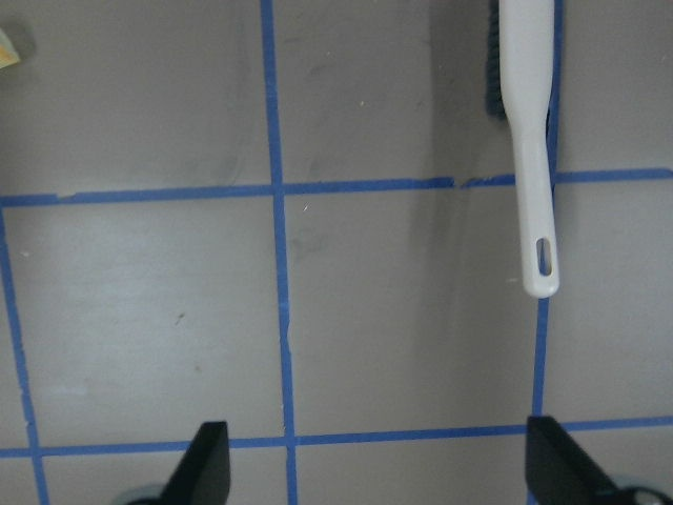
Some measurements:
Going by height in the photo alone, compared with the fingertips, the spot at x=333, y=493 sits lower.
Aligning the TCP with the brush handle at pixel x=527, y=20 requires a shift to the right.
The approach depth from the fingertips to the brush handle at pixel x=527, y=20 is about 210 mm.
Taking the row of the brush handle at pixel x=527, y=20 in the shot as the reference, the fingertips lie below it.
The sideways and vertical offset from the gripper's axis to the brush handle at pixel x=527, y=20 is 124 mm to the right and 208 mm up.
